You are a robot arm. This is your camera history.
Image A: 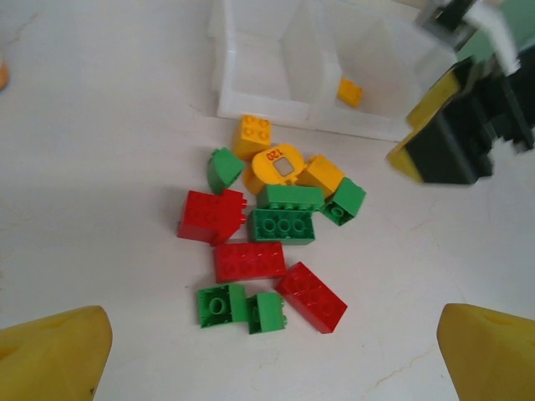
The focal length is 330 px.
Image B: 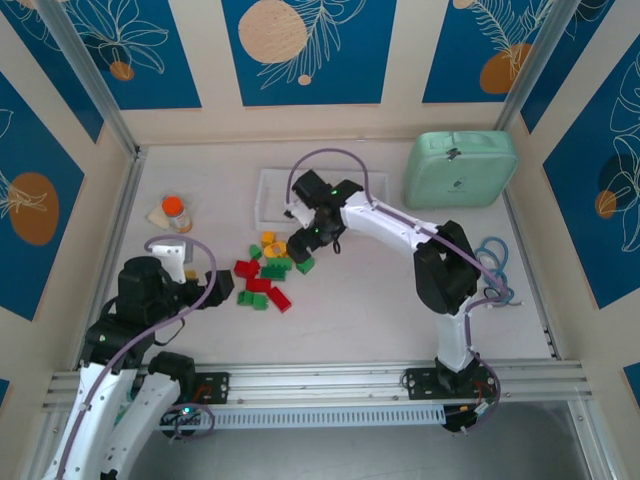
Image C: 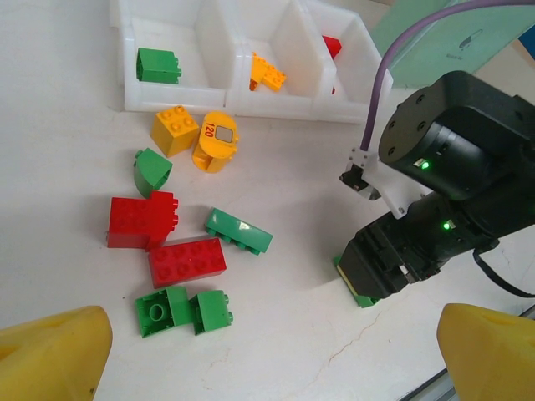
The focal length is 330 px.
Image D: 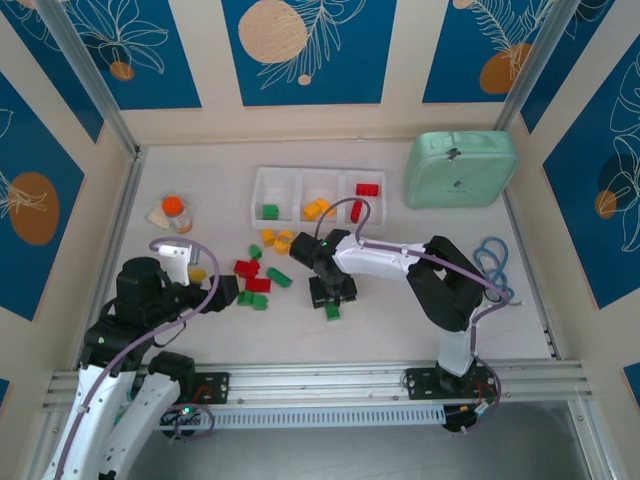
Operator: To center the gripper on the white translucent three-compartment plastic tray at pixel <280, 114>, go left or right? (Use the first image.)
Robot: Right.
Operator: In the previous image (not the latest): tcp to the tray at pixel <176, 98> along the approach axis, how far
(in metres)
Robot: 0.283m.
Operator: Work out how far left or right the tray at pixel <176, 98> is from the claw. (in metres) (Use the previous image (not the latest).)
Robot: 0.098m to the left.
